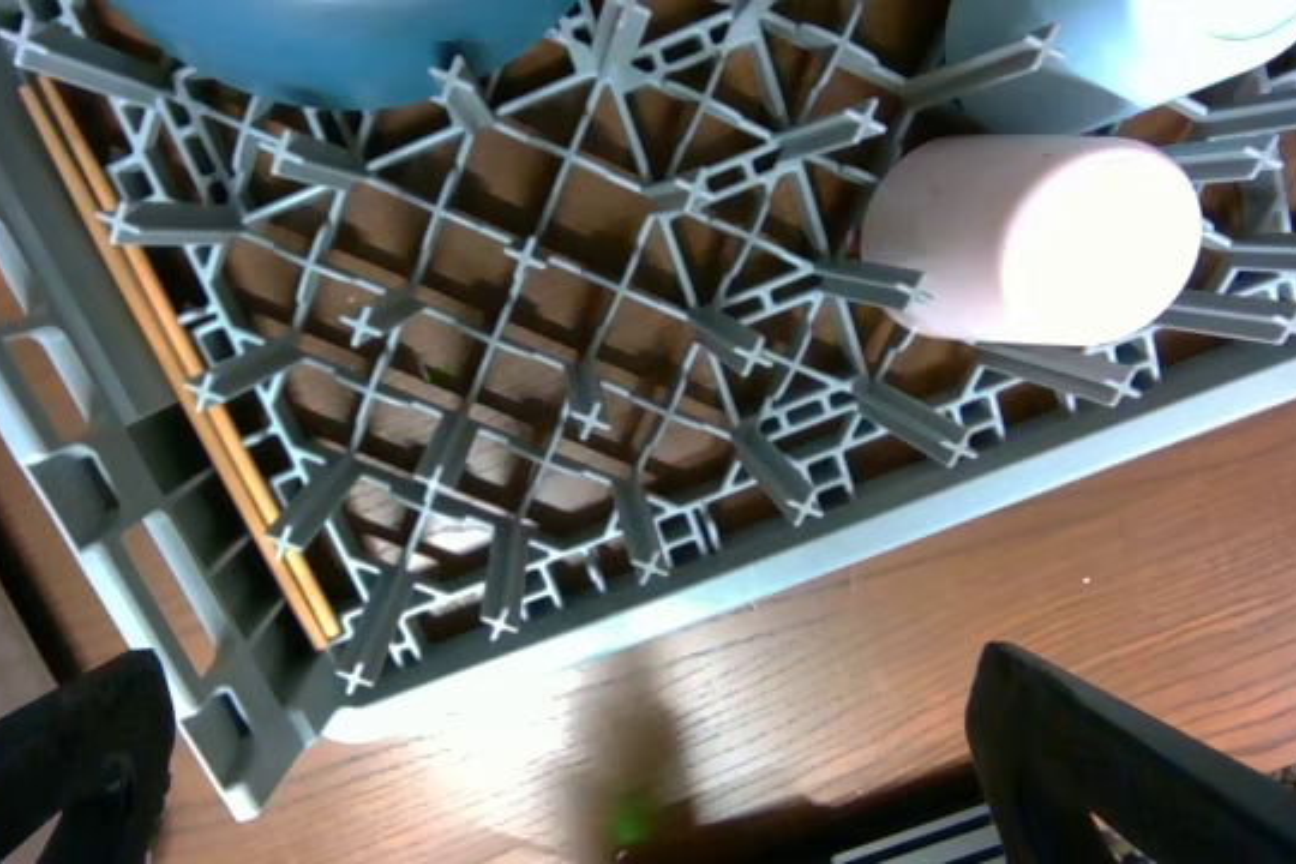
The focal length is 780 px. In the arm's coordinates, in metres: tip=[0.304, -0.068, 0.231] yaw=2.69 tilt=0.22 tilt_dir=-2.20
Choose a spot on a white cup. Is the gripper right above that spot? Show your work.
White cup: at (1042, 224)
Going straight down, the gripper lands at: (553, 392)
Error right in the picture: about 0.134 m
Error up in the picture: about 0.066 m
Picture right, in the arm's axes = (cos(yaw), sin(yaw)) = (cos(2.69), sin(2.69)) = (-0.900, 0.436)
Picture up, in the arm's axes = (-sin(yaw), cos(yaw)) = (-0.436, -0.900)
Move = error right * picture right + error up * picture up = 0.134 * (-0.900, 0.436) + 0.066 * (-0.436, -0.900) = (-0.149, -0.001) m
Target = tip + move = (0.304, -0.068) + (-0.149, -0.001) = (0.155, -0.069) m
Distance to move = sqrt((-0.149)^2 + (-0.001)^2) = 0.149 m
Lined up (within 0.02 m)? 0.149 >= 0.02, so no
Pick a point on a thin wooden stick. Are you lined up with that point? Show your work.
Thin wooden stick: at (130, 267)
Going straight down, the gripper lands at: (553, 392)
Error right in the picture: about -0.160 m
Error up in the picture: about 0.051 m
Picture right, in the arm's axes = (cos(yaw), sin(yaw)) = (cos(2.69), sin(2.69)) = (-0.900, 0.436)
Picture up, in the arm's axes = (-sin(yaw), cos(yaw)) = (-0.436, -0.900)
Move = error right * picture right + error up * picture up = -0.160 * (-0.900, 0.436) + 0.051 * (-0.436, -0.900) = (0.122, -0.116) m
Target = tip + move = (0.304, -0.068) + (0.122, -0.116) = (0.426, -0.184) m
Distance to move = sqrt(0.122^2 + (-0.116)^2) = 0.168 m
Lined up (within 0.02 m)? 0.168 >= 0.02, so no
